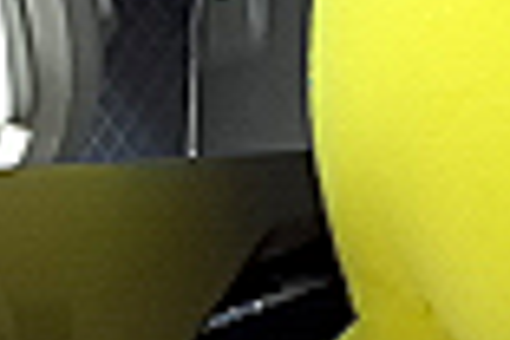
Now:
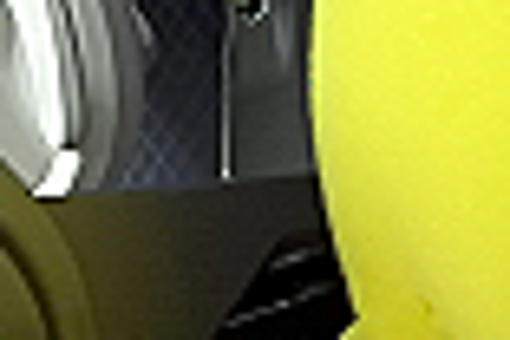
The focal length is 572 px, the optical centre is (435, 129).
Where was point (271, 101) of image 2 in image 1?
[242, 78]
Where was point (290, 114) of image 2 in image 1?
[264, 92]
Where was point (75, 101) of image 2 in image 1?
[23, 73]
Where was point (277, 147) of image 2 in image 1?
[250, 127]
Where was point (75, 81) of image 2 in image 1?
[23, 52]
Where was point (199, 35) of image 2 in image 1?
[163, 9]
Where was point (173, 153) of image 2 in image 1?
[133, 132]
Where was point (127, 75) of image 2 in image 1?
[84, 46]
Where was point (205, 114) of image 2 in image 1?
[170, 92]
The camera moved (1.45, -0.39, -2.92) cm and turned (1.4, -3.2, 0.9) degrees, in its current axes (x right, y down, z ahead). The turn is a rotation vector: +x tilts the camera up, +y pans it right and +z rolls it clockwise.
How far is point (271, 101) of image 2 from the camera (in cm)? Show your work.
Same point in image 1: (242, 78)
Lens distortion: small
With the camera's turn undone = (242, 78) rotated by (-1.4, 3.2, -0.9) degrees = (277, 96)
Parallax in x = 277 − 271 = 6 px, too small to triangulate
Depth by eye ≈ 63.0 cm
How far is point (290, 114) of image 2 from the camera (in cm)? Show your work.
Same point in image 1: (264, 92)
Lens distortion: small
With the camera's turn undone = (264, 92) rotated by (-1.4, 3.2, -0.9) degrees = (298, 109)
Parallax in x = 298 − 290 = 8 px, too small to triangulate
Depth by eye ≈ 61.2 cm
